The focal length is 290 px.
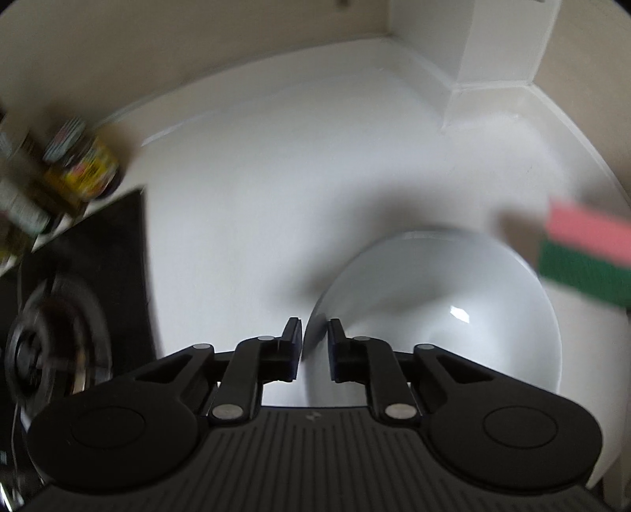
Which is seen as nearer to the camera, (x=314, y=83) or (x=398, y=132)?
(x=398, y=132)

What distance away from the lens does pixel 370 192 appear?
26.9 cm

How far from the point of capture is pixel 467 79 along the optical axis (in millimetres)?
254

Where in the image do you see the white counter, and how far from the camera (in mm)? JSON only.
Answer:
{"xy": [276, 177], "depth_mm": 284}

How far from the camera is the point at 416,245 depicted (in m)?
0.17

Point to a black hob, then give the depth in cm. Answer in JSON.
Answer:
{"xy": [98, 256], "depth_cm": 25.8}

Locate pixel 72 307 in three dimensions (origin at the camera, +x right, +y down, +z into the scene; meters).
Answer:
(-0.249, 0.051, 0.223)

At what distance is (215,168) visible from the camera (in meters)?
0.30

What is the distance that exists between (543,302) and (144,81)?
1.447 feet

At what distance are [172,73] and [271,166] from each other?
0.18 metres

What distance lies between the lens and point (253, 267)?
245 millimetres

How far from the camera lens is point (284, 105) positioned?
33.2cm

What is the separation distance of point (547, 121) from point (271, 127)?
35.7cm

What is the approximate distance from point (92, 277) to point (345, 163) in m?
0.29

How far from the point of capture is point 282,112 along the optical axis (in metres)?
0.33

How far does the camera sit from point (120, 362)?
0.687 ft

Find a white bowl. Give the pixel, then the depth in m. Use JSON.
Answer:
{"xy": [453, 315], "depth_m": 0.184}

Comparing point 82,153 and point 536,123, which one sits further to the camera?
point 536,123

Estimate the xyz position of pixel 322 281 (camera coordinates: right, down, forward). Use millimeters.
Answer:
(5, 19, 236)

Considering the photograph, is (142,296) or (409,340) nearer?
(409,340)

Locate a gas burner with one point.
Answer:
[51,346]
